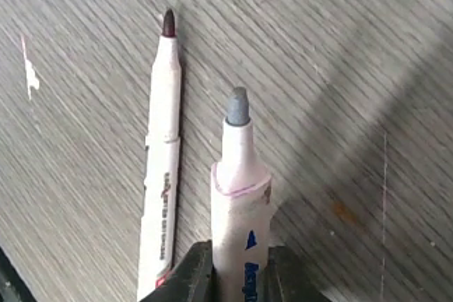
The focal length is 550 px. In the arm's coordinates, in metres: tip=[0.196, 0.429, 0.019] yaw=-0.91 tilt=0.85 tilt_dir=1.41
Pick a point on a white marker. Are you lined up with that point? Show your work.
White marker: pixel (242, 178)
Spot straight below the gripper: (258, 247)
Gap right in the image ≈ 0.018 m, ignoring height (the point only appears left of the landing spot because of the viewpoint)
Gap up in the image ≈ 0.030 m
Image right, in the arm's axes = (cos(yaw), sin(yaw)) = (cos(-0.91), sin(-0.91)) = (0.614, -0.790)
Image up, in the arm's axes = (-sin(yaw), cos(yaw)) = (0.790, 0.614)
Move = gap right × image right + gap up × image up = 0.018 × (0.614, -0.790) + 0.030 × (0.790, 0.614) = (0.035, 0.004) m
New position = tip + move = (0.196, 0.429) + (0.035, 0.004) = (0.231, 0.433) m
Distance to move = √(0.035² + 0.004²) = 0.035 m
Lined up (within 0.02 m)? 0.035 ≥ 0.02, so no
